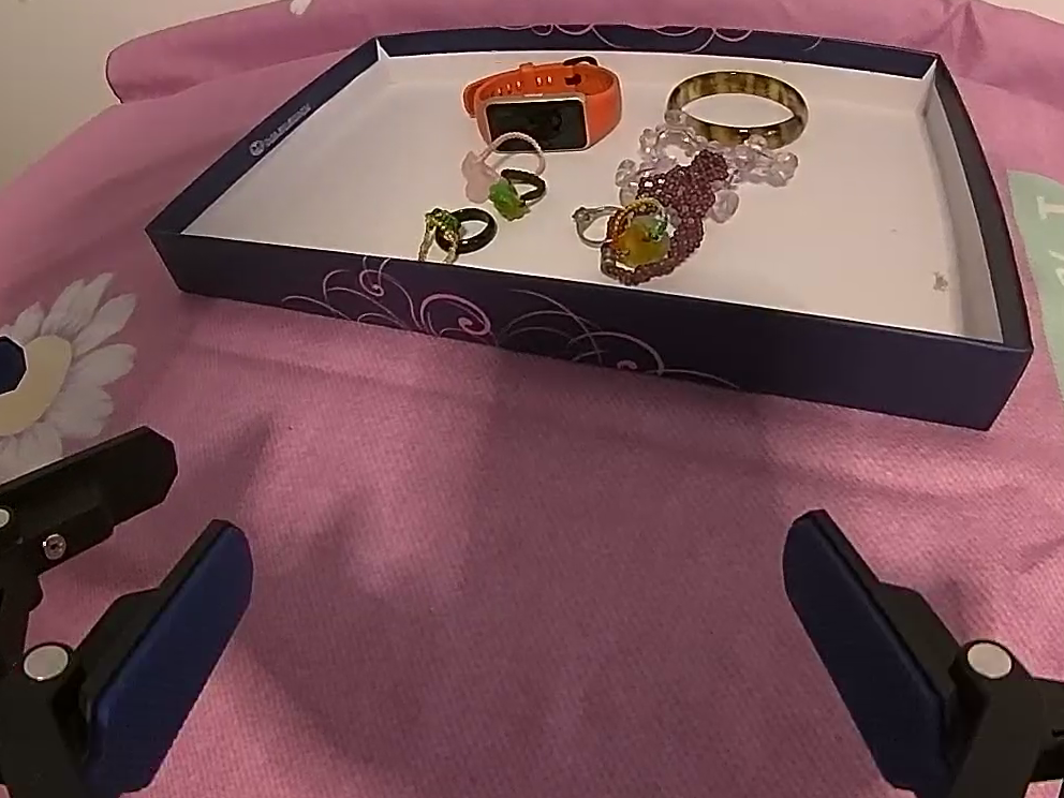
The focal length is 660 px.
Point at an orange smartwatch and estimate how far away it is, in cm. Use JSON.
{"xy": [566, 105], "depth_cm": 24.9}
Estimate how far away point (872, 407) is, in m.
0.151
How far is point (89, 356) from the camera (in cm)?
23.1
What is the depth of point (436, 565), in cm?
14.8
